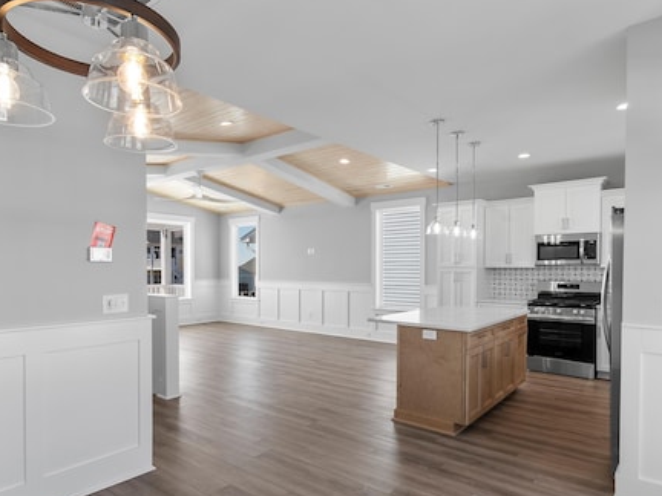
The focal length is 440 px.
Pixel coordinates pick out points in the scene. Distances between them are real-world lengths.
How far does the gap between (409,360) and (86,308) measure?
253 centimetres

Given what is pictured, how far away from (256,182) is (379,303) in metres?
3.26

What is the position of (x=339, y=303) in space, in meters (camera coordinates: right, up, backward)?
(0.15, -1.13, -8.77)

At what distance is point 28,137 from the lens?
2344 mm

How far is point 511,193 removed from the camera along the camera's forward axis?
680cm

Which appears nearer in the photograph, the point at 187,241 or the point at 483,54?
the point at 483,54

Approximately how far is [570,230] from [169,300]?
16.2 ft

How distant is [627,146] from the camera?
8.64 ft

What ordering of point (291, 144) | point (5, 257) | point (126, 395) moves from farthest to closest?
point (291, 144), point (126, 395), point (5, 257)

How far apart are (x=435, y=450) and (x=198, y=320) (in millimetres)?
8079

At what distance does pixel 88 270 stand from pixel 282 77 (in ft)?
5.95

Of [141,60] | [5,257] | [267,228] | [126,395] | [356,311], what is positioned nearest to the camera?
[141,60]

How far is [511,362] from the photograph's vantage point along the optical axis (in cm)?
455

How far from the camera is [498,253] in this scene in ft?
21.4

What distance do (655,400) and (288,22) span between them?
2885 millimetres

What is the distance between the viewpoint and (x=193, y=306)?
10.2 metres

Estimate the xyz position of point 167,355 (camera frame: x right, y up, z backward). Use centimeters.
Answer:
(-168, -111, -441)

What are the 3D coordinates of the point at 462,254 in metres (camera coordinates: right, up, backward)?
(1.92, -0.12, -6.68)

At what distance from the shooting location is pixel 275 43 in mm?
2714

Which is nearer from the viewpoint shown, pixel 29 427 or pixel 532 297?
pixel 29 427

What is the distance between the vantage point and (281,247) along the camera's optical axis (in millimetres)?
9849

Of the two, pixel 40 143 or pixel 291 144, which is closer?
pixel 40 143

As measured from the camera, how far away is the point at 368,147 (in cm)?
500
